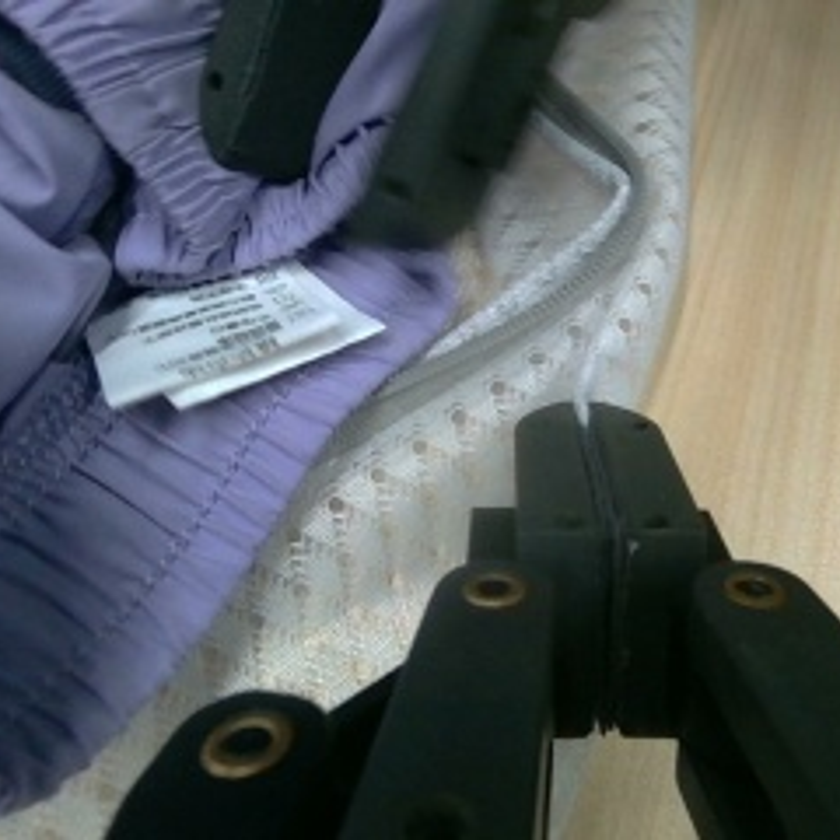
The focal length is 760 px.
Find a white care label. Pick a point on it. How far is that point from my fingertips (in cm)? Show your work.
Where the fingertips would meet: at (572, 470), depth ~ 11.4 cm
White care label: at (229, 330), depth ~ 9.9 cm
Ahead = object depth - fingertip depth = 9.9 - 11.4 = -1.5 cm
Right of the fingertips ~ -4.6 cm
Down from the fingertips ~ -1.9 cm
Total distance = sqrt(ahead**2 + right**2 + down**2) = sqrt((-1.5)**2 + (-4.6)**2 + (-1.9)**2) = 5.2 cm
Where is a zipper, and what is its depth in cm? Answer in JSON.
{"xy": [540, 309], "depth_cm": 10.7}
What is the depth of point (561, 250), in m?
0.114
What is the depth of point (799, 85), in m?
0.157
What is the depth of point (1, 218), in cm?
9.2
